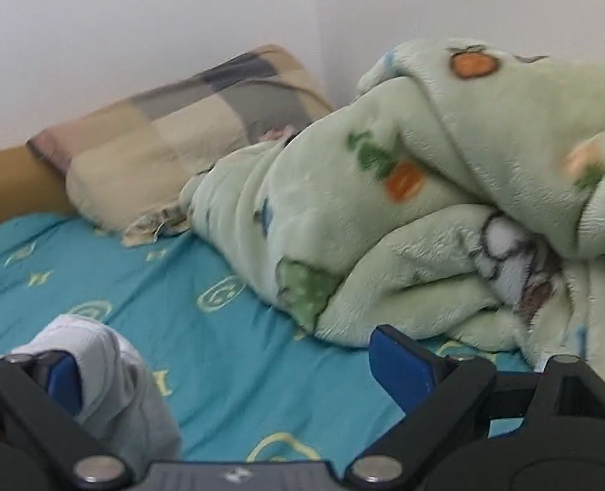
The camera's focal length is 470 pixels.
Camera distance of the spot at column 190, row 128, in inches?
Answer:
Roughly 38.7 inches.
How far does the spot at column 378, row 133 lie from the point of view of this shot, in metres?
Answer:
Looks like 0.446 metres.
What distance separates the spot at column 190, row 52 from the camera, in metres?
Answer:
Somewhere near 1.161 metres.
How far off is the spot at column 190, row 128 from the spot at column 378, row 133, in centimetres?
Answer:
Approximately 63.9 centimetres.
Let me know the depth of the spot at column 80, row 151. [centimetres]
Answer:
90.2 centimetres.
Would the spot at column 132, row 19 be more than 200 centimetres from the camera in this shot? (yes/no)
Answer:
no
